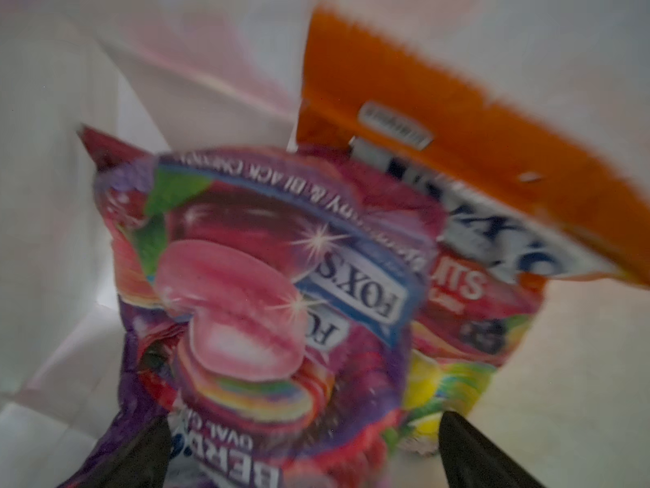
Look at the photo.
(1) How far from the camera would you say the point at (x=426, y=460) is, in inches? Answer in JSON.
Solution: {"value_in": 5.2}
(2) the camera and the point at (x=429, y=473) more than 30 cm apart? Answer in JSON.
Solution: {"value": false}
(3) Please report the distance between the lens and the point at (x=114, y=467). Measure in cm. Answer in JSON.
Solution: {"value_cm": 5.8}
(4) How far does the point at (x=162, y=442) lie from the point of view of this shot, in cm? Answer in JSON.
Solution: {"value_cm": 7.3}
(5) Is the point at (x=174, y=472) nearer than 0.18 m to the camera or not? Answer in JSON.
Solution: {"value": true}
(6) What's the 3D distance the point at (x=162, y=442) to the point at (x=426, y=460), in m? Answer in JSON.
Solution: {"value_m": 0.122}
